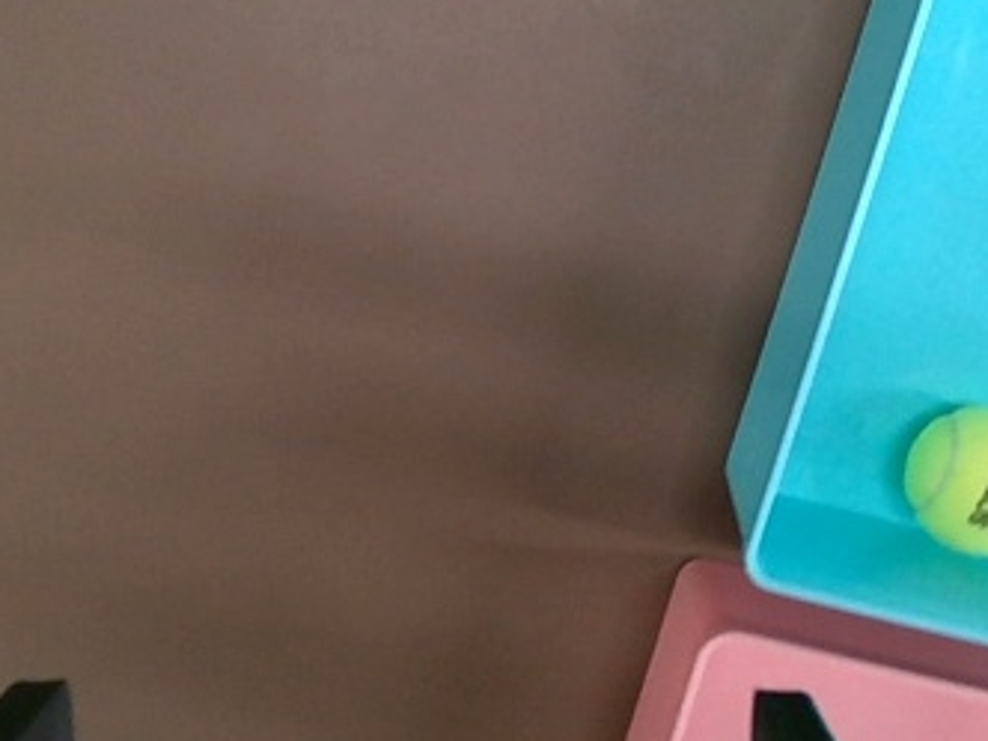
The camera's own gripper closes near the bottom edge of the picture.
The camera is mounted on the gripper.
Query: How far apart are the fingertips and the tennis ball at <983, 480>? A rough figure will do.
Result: 43 cm
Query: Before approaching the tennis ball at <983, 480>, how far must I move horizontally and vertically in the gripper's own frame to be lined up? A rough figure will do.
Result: right: 24 cm, down: 7 cm
